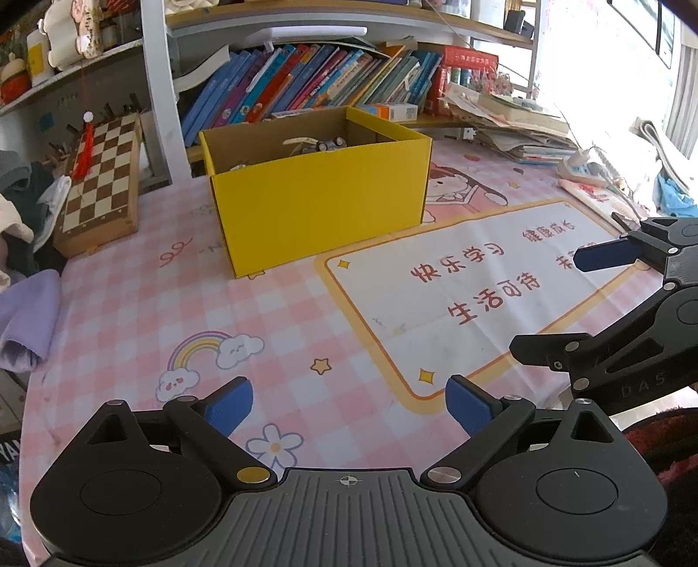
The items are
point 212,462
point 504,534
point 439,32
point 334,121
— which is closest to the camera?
point 504,534

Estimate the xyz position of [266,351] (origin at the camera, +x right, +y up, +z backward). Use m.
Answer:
(-0.071, -0.043, -0.268)

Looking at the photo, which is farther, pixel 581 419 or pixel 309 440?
pixel 309 440

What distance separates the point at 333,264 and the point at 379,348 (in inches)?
4.73

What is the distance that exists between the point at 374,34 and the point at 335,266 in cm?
75.2

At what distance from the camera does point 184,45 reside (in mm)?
538

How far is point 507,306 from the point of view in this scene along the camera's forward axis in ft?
1.01

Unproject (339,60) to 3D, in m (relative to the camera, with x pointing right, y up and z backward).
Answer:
(-0.025, 0.527, -0.570)

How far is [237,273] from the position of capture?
1.080 ft

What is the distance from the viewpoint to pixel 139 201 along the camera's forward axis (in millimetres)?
489

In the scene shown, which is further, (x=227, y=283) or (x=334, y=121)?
(x=334, y=121)

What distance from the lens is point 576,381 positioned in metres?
0.10

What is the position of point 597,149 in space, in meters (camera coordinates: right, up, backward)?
(0.583, 0.358, -0.541)

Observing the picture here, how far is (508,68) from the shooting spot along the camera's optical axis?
721 millimetres

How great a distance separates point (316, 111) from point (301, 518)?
0.52 meters

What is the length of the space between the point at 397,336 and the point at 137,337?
253mm

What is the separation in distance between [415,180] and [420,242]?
0.248 feet

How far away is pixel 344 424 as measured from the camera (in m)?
0.22

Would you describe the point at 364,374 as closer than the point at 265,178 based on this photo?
Yes

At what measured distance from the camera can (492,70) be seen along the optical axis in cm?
72.1

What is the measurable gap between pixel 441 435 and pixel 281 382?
0.13 metres

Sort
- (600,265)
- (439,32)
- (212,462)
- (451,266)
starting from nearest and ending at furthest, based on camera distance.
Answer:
1. (212,462)
2. (600,265)
3. (451,266)
4. (439,32)

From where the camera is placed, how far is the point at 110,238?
39.0 centimetres
